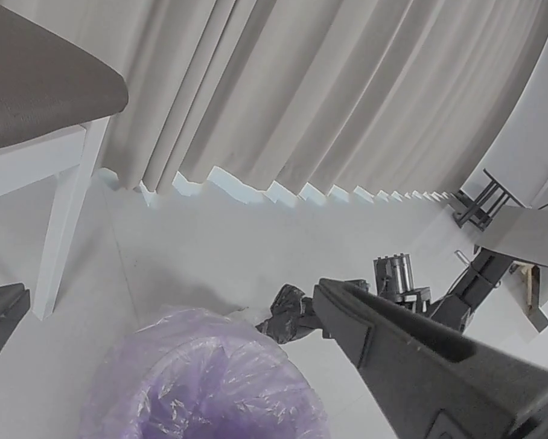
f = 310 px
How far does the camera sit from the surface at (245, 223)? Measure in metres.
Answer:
about 0.981 metres
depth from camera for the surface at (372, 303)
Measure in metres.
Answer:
about 0.088 metres
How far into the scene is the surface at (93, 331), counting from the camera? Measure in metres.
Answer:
about 0.485 metres
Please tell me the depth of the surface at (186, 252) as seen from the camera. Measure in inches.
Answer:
about 29.8 inches
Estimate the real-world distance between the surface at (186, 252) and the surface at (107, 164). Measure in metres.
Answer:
about 0.311 metres
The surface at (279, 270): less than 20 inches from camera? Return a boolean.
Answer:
false
